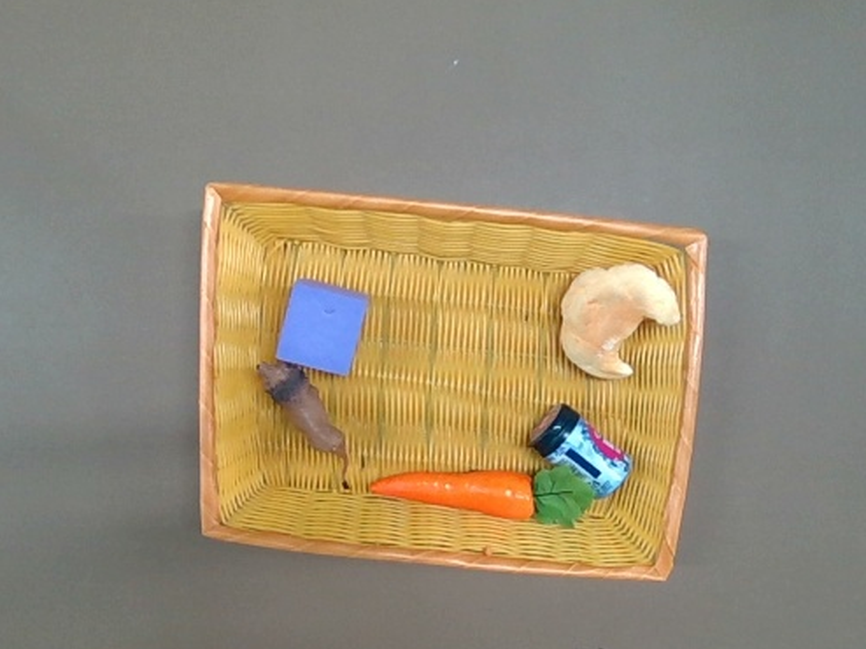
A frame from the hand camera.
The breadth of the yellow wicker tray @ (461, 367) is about 392 millimeters.
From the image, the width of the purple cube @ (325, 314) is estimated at 60 millimeters.
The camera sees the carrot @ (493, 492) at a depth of 584 millimeters.
